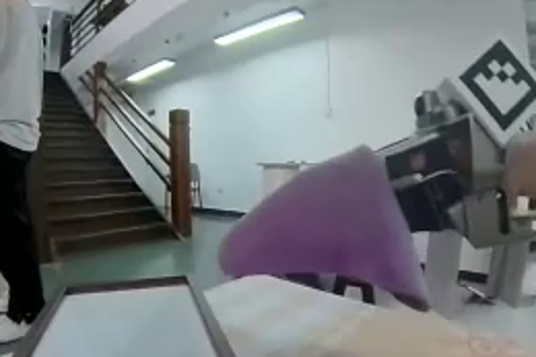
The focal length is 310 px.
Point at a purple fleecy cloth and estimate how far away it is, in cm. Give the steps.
Pixel: (337, 219)
Endpoints: (323, 272), (340, 156)
Apparent size = √((340 − 323)² + (272 − 156)²) = 117 px
True size ≈ 9.4 cm
Distance = focal length × true size / apparent size = 310 × 9.4 / 117 = 24.9 cm
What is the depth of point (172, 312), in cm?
22.1
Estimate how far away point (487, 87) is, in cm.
18.0
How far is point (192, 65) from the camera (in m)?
4.375
